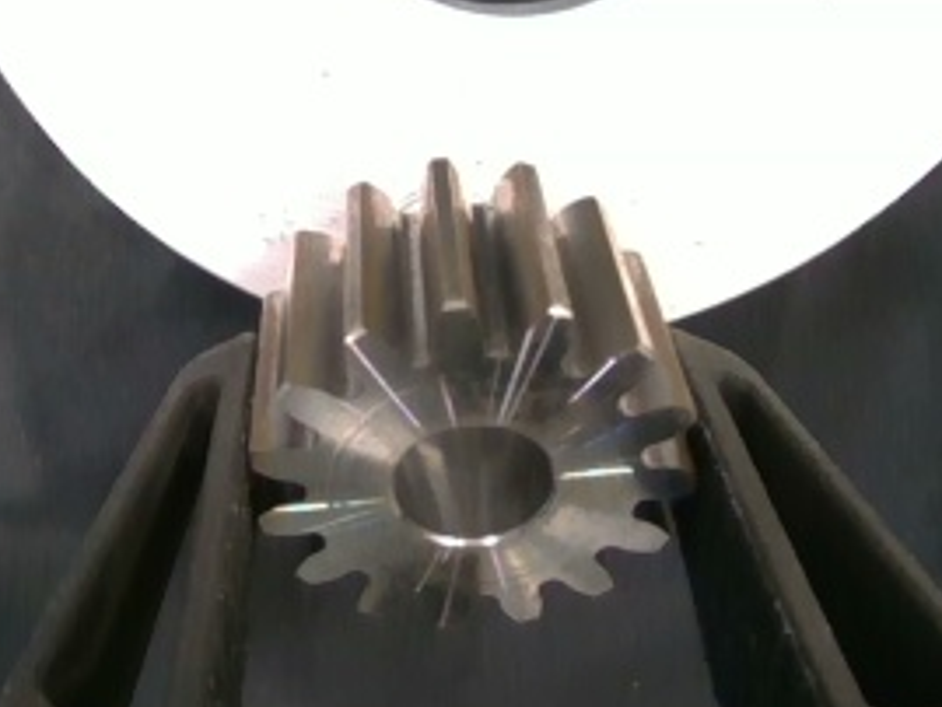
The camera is 14 cm above the table.
